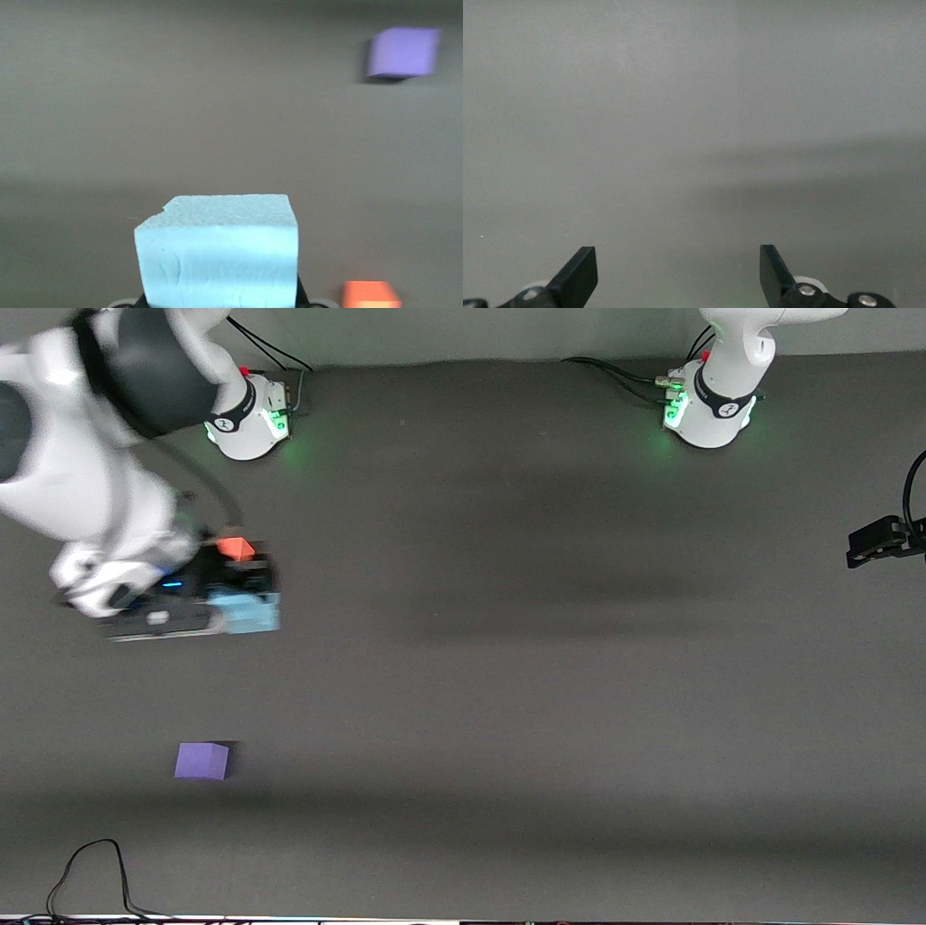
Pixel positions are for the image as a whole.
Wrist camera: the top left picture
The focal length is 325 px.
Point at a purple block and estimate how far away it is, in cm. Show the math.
Location: (403, 52)
Edge pixels: (402, 78), (404, 27)
Apparent span = √((404 - 402)² + (78 - 27)²) = 51 px
Actual span ≈ 6.7 cm
Distance = focal length · actual span / apparent span = 325 · 6.7 / 51 = 42.7 cm
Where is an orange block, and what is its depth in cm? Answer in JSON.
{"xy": [370, 298], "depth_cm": 53.2}
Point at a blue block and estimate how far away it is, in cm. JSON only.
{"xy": [218, 250], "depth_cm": 11.7}
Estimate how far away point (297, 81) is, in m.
0.514
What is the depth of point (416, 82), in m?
0.504
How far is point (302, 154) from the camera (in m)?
0.536
